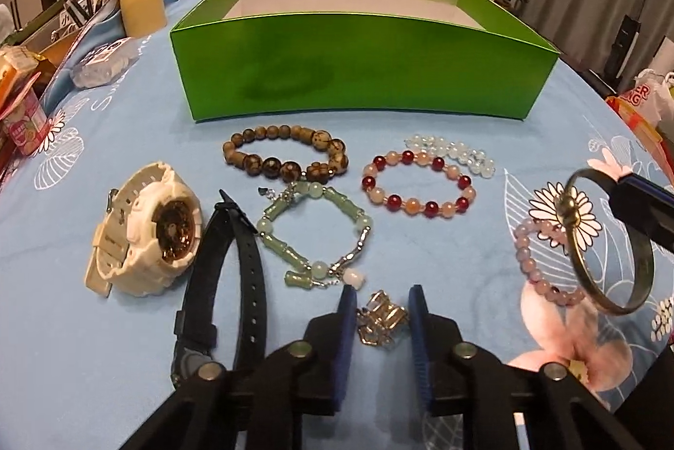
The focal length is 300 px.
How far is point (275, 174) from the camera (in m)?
0.16
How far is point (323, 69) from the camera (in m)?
0.17
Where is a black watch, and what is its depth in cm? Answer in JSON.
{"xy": [245, 259], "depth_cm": 12.3}
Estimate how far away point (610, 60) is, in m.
1.35
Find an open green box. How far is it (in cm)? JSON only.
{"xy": [362, 70], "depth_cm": 17.5}
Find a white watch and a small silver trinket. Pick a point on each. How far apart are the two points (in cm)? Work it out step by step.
White watch: pixel (148, 230), depth: about 9.2 cm
Small silver trinket: pixel (384, 320), depth: about 12.3 cm
Gap across the image: about 10.1 cm
Depth gap = 12.3 - 9.2 = 3.1 cm
Straight-line distance = sqrt(gap across the image^2 + depth gap^2) = sqrt(10.1^2 + 3.1^2) = 10.6 cm
